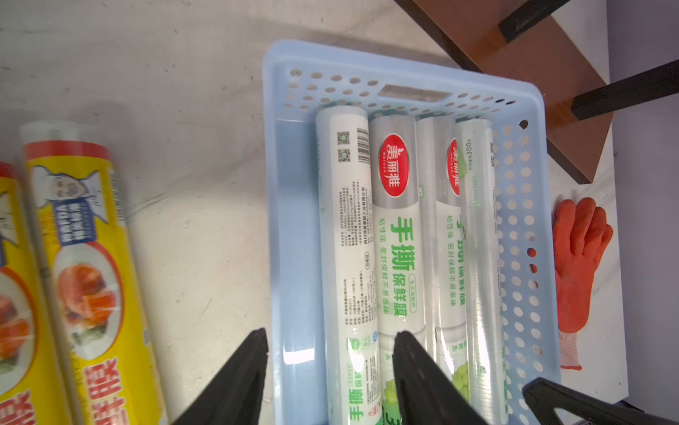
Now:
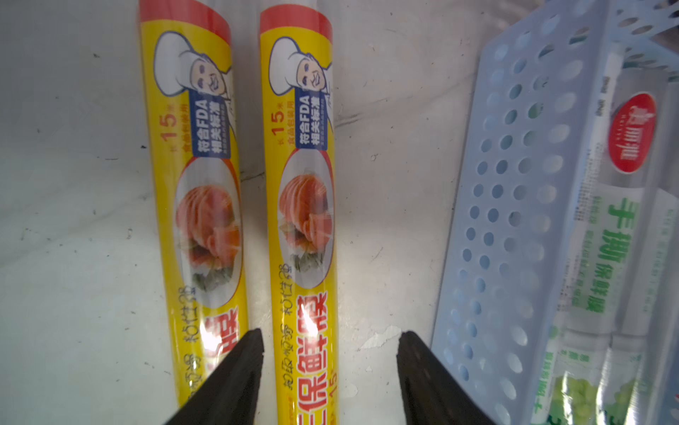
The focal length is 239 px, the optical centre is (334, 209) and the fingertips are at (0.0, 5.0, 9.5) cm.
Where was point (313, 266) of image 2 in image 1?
[95, 339]
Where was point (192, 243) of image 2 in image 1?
out of view
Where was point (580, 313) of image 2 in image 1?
[391, 319]
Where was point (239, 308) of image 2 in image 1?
[34, 389]
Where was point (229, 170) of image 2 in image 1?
[6, 274]
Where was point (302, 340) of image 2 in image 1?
[95, 406]
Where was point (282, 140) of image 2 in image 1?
[48, 242]
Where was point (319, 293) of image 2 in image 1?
[106, 360]
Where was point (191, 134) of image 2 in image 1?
out of view
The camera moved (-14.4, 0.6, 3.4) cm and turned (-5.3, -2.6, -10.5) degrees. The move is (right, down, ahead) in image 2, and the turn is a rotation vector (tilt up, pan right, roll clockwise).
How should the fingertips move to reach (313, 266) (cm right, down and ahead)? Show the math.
Match in image 1: (95, 339)
Lens distortion: small
Without the rotation = (95, 339) rotated by (5.3, 2.6, 10.5) degrees = (108, 267)
Disparity in x = 108 − 313 = -205 px
Pixels from centre = 108 − 334 = -226 px
Depth = (focal length × move right − pixels from centre × move ahead) ÷ disparity = (239 × (-14.4) − (-226) × 3.4) ÷ (-205) = (-3441.6 − (-768.4)) ÷ (-205) = -2673.2 ÷ (-205) = 13.0 cm
Right of the camera ≈ -1.1 cm
Down from the camera ≈ 2.9 cm
Offset = (right, down, depth) − fingertips = (-1.1, 2.9, 13.0) − (0.0, 5.0, 9.5) = (-1.1, -2.1, 3.5) cm
Would the fingertips close on that exact spot? no
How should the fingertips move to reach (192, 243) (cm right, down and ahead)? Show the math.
Match in image 1: out of view, so can't triangulate
Estimated depth ≈ 11.2 cm
Right of the camera = (x − centre x) × depth ÷ focal length = (192 − 334) × 11.2 ÷ 239 = -6.7 cm
Down from the camera = (y − centre y) × depth ÷ focal length = (243 − 209) × 11.2 ÷ 239 = 1.6 cm
Offset = (right, down, depth) − fingertips = (-6.7, 1.6, 11.2) − (0.0, 5.0, 9.5) = (-6.7, -3.4, 1.7) cm
Would the fingertips close on that exact spot? no
